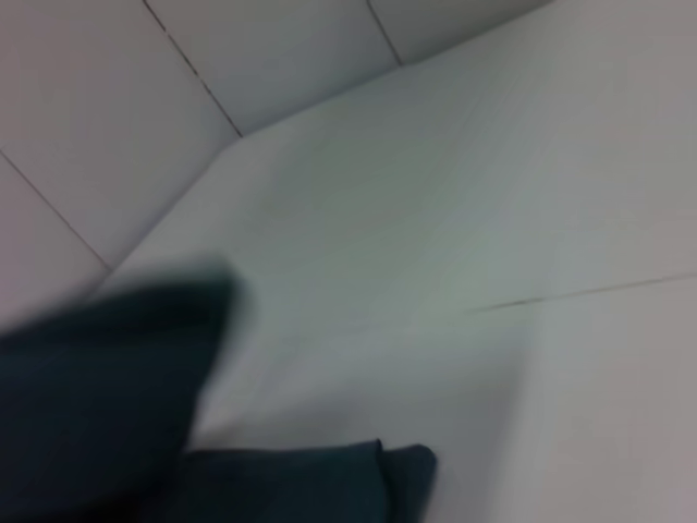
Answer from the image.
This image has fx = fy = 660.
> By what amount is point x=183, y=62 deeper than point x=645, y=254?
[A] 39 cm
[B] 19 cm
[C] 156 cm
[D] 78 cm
D
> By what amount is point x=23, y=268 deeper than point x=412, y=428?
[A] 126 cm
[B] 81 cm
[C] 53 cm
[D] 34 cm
C
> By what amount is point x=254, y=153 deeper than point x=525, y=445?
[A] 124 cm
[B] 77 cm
B
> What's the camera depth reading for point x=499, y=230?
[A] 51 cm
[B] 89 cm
A
